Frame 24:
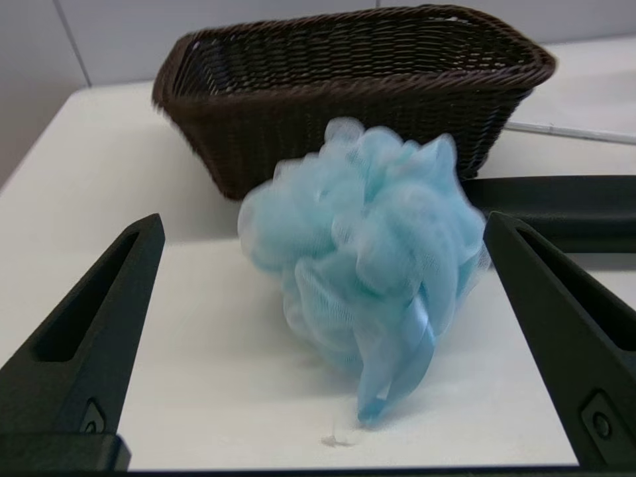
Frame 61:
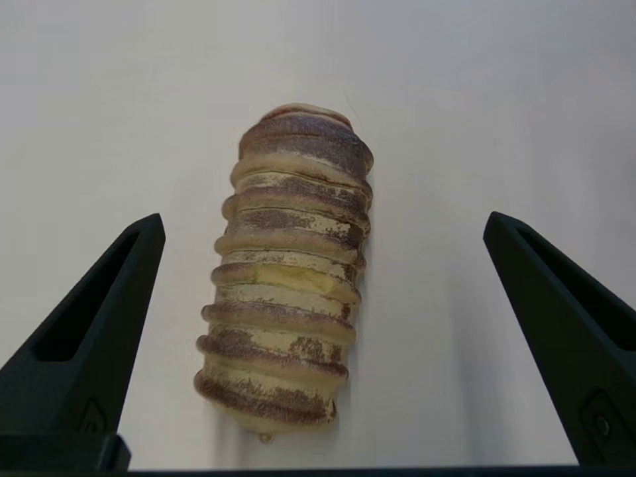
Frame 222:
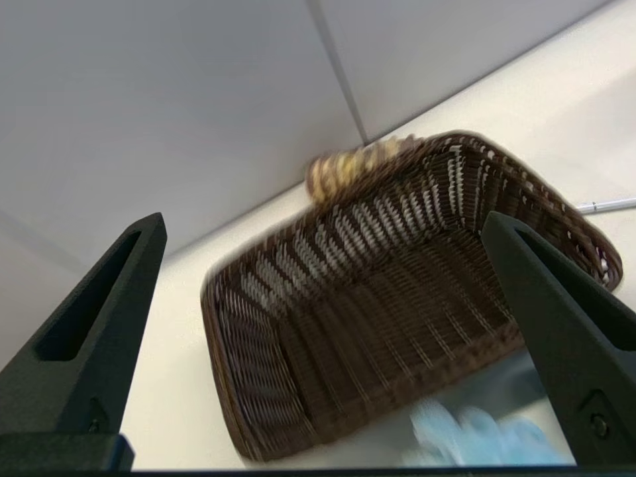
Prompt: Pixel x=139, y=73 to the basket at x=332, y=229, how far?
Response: around 25.2 centimeters

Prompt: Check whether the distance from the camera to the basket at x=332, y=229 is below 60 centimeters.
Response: yes

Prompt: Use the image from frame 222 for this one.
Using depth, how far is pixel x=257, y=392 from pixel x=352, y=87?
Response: around 37.2 centimeters

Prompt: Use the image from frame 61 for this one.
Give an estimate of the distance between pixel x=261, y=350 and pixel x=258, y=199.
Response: around 6.0 centimeters

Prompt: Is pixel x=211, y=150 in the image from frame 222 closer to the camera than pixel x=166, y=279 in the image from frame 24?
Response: no

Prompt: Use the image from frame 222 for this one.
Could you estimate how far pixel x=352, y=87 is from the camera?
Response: around 52.8 centimeters

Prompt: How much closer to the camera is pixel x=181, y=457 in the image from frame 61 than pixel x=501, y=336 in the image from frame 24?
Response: 9.8 centimeters

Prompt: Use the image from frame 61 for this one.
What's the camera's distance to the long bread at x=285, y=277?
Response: around 16.7 centimeters

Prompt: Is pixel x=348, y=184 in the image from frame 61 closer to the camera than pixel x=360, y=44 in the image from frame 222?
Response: yes

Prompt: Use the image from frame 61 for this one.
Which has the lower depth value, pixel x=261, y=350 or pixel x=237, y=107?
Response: pixel x=261, y=350

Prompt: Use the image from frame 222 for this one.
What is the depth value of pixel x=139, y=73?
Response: around 42.8 centimeters

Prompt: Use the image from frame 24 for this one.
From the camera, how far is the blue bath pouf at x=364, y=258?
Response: around 21.2 centimeters

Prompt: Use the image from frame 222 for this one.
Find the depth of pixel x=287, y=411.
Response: around 36.7 centimeters

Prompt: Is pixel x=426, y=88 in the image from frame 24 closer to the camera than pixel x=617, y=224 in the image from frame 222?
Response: yes

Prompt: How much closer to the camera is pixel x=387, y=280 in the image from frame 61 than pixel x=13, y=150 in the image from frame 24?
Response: 39.2 centimeters

